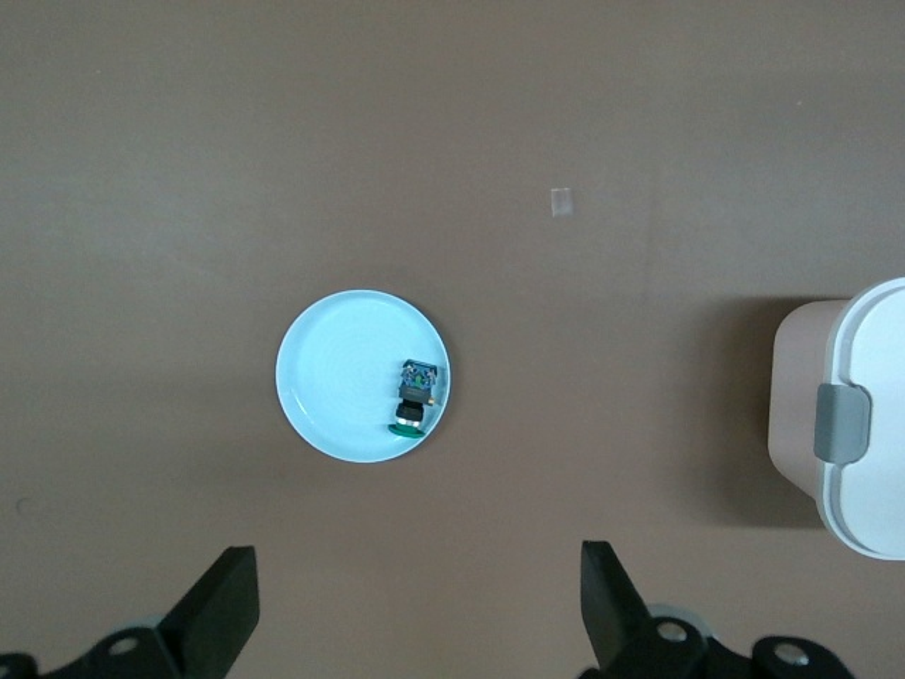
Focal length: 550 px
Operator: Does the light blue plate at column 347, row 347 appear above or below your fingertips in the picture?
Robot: above
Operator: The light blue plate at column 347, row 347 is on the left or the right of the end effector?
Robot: left
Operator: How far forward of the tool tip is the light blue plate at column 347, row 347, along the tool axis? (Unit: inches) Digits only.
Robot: 16.8
